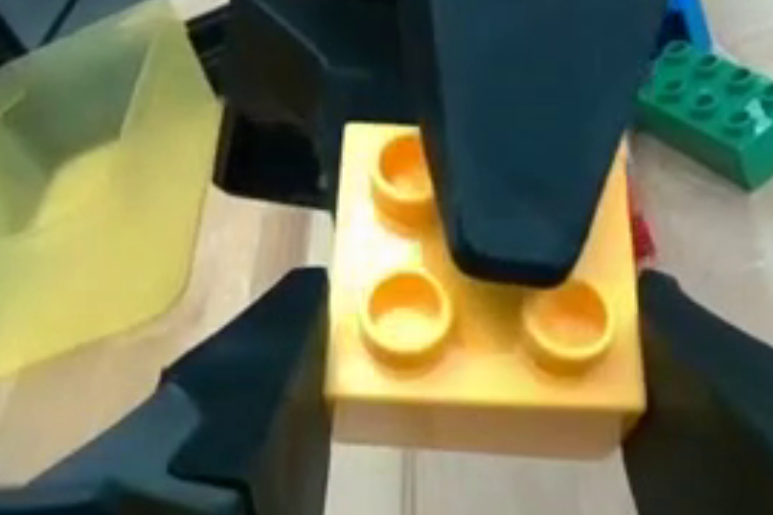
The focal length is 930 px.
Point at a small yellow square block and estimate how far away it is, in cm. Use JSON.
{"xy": [475, 366], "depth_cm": 9.0}
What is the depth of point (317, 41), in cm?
14.4
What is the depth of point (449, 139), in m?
0.09
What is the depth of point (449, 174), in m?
0.09
